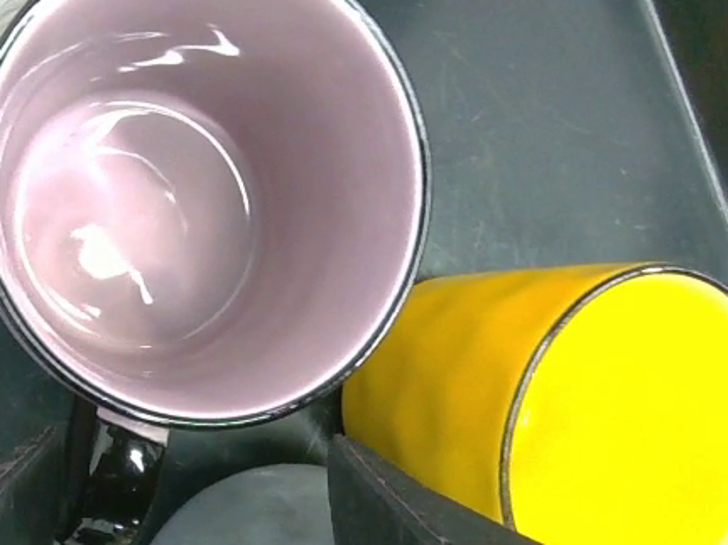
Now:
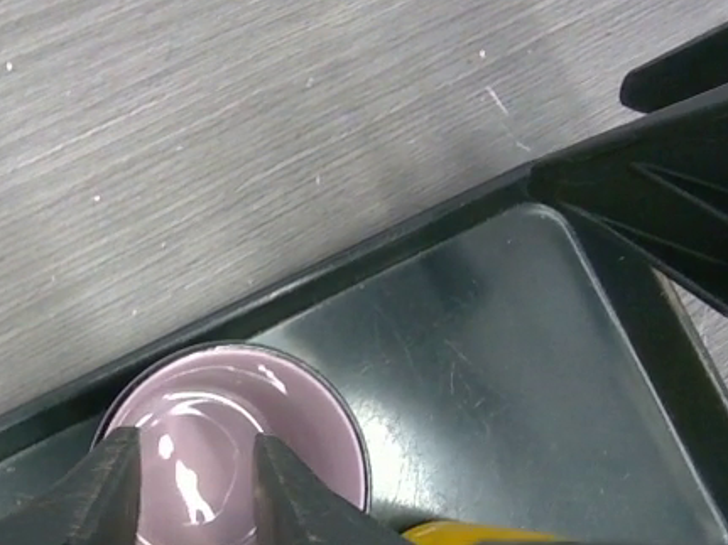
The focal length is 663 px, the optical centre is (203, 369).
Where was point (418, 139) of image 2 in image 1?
out of view
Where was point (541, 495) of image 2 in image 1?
[551, 232]
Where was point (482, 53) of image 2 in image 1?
out of view
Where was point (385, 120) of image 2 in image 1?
out of view
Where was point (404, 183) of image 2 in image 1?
out of view
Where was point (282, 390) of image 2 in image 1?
[234, 69]
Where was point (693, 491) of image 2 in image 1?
[715, 210]
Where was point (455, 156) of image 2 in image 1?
out of view
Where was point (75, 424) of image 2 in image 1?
out of view
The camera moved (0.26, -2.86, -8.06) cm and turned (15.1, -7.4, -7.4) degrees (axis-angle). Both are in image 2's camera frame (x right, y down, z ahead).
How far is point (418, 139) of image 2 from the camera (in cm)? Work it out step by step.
In image 1: out of view, so can't triangulate
Depth by eye ~ 31.8 cm
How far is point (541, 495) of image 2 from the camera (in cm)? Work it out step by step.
In image 1: (551, 232)
Lens distortion: small
Without the rotation = (551, 232) rotated by (-15.1, 7.4, 7.4) degrees = (669, 459)
Disparity in x = 669 - 541 = 128 px
Pixels from centre = 669 - 203 = 466 px
Depth = (focal length * move right - pixels from centre * move ahead) / disparity = (663 * 0.26 - 466 * (-8.06)) / 128 = (172.38 - (-3755.96)) / 128 = 3928.34 / 128 = 30.7 cm
